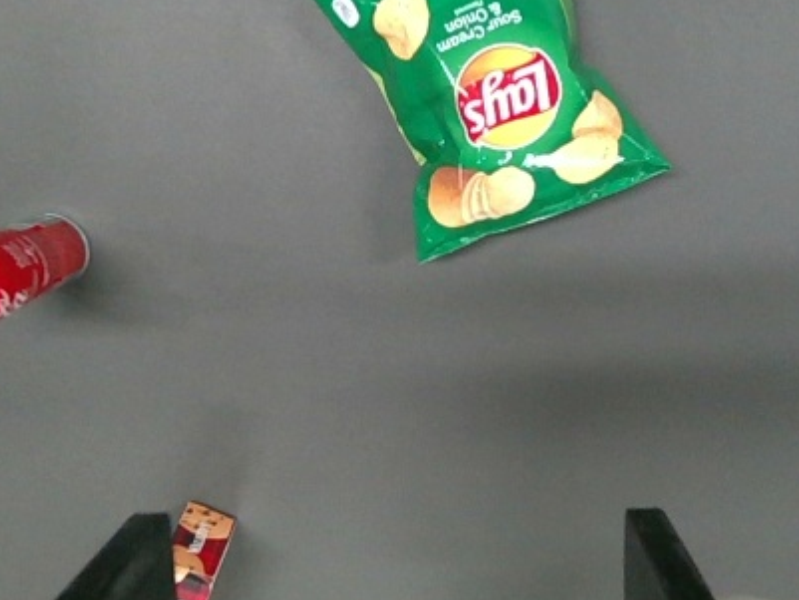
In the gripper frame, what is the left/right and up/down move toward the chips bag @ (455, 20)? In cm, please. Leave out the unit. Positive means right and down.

1.7, -14.9

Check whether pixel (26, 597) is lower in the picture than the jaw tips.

yes

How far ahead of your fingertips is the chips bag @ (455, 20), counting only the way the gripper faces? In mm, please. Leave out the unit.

344

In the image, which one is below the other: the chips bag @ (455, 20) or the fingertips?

the fingertips

